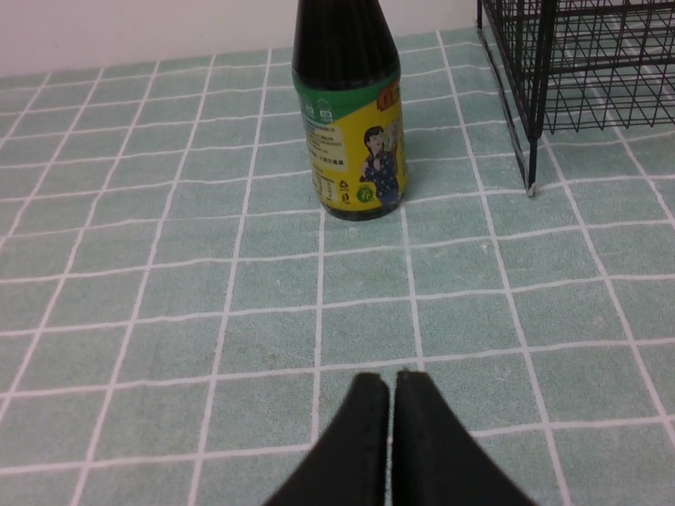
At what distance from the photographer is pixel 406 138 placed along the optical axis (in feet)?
1.42

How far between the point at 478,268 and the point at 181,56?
0.36 metres

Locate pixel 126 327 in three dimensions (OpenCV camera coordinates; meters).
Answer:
(-0.107, 0.038, 0.330)

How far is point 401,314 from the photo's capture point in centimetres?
31.4

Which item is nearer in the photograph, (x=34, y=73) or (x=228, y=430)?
(x=228, y=430)

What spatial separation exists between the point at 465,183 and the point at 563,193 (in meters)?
0.06

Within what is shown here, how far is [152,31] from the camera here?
21.83 inches

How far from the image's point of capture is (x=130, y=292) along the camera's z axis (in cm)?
35.0

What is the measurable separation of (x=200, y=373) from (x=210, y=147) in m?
0.20

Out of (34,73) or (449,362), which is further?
(34,73)

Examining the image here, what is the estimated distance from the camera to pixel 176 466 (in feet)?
0.88

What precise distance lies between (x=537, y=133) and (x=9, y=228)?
0.32 m

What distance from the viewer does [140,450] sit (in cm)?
27.5

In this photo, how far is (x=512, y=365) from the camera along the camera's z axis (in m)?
0.28

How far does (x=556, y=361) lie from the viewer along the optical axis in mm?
281

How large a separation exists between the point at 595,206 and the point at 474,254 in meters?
0.08

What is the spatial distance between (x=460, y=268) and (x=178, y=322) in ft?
0.49

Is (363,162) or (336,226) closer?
(363,162)

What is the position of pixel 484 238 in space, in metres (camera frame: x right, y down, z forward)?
(0.082, -0.008, 0.348)

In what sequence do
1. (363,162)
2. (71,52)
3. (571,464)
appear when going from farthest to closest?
(71,52) → (363,162) → (571,464)

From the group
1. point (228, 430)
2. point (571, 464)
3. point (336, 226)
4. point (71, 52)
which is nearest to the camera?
point (571, 464)

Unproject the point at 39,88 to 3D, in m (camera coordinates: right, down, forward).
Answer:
(-0.248, -0.138, 0.552)

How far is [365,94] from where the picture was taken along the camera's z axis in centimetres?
32.1
